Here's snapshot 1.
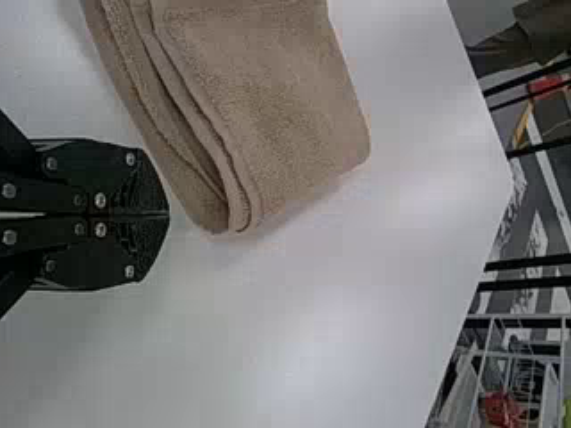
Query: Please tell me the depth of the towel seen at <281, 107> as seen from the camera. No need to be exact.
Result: 28 cm.
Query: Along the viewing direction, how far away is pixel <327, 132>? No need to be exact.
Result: 31 cm.
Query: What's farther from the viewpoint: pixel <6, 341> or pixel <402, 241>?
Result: Pixel <402, 241>.
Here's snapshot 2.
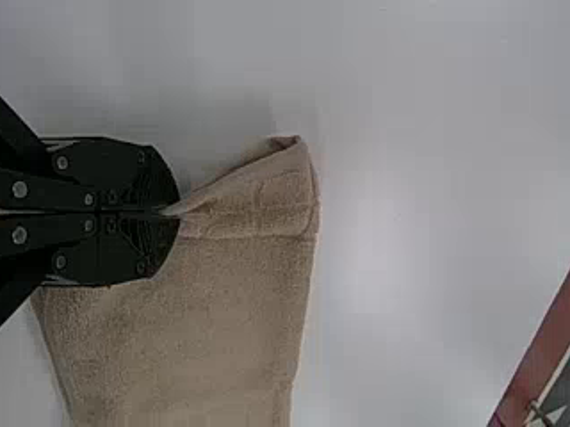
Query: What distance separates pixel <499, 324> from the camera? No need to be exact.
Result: 43 cm.
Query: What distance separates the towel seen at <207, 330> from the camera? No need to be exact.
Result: 27 cm.
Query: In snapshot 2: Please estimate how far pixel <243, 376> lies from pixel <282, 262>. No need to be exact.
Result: 11 cm.
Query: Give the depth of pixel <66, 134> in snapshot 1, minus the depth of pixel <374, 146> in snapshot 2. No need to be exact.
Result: -4 cm.
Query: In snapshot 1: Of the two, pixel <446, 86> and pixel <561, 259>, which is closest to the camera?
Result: Pixel <446, 86>.
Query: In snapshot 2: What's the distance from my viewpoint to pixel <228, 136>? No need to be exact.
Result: 21 cm.
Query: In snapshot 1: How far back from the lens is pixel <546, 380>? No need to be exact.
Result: 176 cm.
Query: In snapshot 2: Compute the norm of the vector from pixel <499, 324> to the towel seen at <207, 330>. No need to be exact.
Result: 34 cm.
